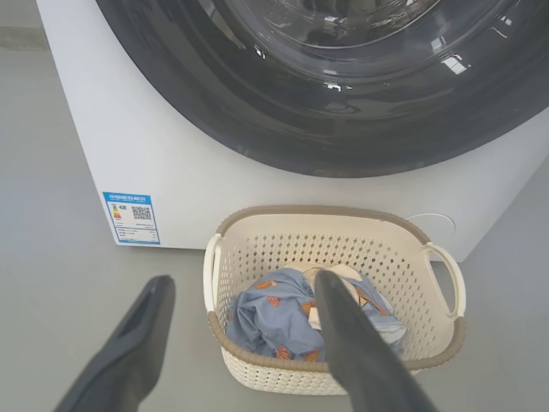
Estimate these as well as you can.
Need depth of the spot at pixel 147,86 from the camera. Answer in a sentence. The spot at pixel 147,86 sits about 36.7 cm away.
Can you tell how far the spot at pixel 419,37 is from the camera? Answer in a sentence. The depth is 37.1 cm.
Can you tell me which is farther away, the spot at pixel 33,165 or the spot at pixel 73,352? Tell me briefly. Looks like the spot at pixel 33,165.
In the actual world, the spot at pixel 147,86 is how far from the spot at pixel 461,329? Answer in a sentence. That's roughly 41.0 cm.
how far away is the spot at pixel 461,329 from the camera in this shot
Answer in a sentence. That's 38.2 cm.
